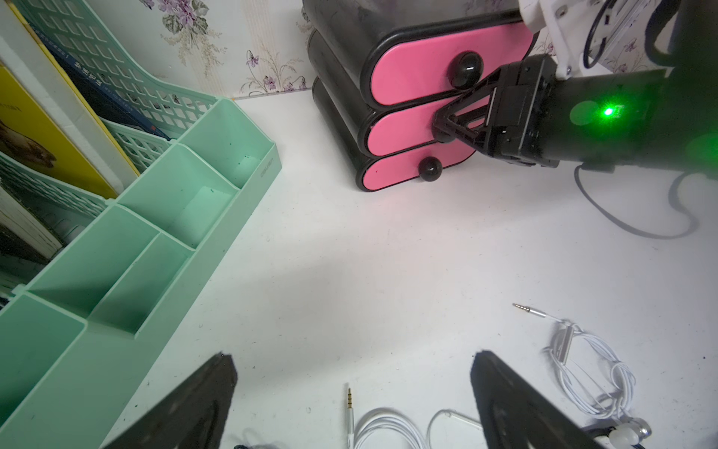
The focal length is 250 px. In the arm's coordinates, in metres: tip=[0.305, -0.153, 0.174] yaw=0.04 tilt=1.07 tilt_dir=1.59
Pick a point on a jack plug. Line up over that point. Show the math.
Jack plug: at (349, 407)
Where the gripper would land: (346, 389)
Error right in the picture ~ 0.002 m
Error up in the picture ~ -0.013 m
Picture right, in the arm's axes = (cos(yaw), sin(yaw)) = (cos(0.04), sin(0.04)) = (0.999, 0.040)
Picture up, in the arm's axes = (-sin(yaw), cos(yaw)) = (-0.040, 0.999)
Move = error right * picture right + error up * picture up = 0.002 * (0.999, 0.040) + (-0.013) * (-0.040, 0.999) = (0.003, -0.013) m
Target = tip + move = (0.305, -0.153) + (0.003, -0.013) = (0.308, -0.166) m
Length of the move = sqrt(0.003**2 + (-0.013)**2) = 0.013 m
Lined up already (within 0.02 m)? 0.013 < 0.02, so yes
